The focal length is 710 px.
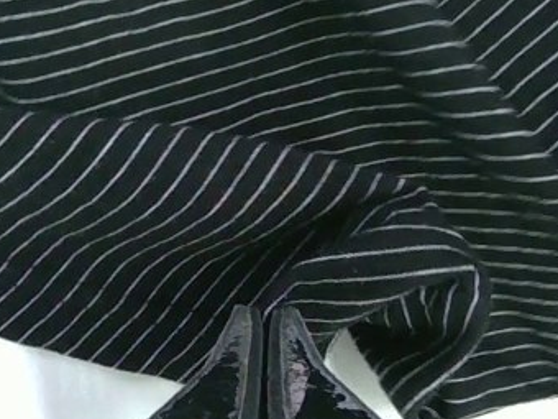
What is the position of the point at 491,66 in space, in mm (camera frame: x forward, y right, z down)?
(162, 48, -32)

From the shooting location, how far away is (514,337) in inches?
6.86

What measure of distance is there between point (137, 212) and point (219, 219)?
0.02 meters

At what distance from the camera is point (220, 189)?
6.12 inches

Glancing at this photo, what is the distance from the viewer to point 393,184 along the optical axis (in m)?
0.17

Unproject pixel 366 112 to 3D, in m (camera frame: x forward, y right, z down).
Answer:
(0.172, 0.021, -0.023)

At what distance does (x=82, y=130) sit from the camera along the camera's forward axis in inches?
5.91

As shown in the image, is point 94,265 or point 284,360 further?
point 94,265

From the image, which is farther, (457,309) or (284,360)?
(457,309)

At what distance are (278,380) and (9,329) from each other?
77mm

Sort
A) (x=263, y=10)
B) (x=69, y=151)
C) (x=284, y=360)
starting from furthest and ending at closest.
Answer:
1. (x=263, y=10)
2. (x=69, y=151)
3. (x=284, y=360)

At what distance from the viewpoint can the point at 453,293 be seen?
0.523 ft

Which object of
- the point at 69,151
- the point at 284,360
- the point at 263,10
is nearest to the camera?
the point at 284,360

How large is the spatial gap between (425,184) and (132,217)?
70 millimetres

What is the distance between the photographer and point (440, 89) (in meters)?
0.16

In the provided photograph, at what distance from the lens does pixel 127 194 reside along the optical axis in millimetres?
153

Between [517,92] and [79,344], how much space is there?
0.11 meters

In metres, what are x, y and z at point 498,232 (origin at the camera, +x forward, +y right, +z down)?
(0.169, 0.052, 0.006)

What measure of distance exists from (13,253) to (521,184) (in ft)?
0.37

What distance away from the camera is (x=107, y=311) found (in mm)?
159

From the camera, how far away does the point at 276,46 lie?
0.563 ft

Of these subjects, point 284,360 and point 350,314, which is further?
point 350,314

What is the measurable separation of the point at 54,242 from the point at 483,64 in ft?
0.34
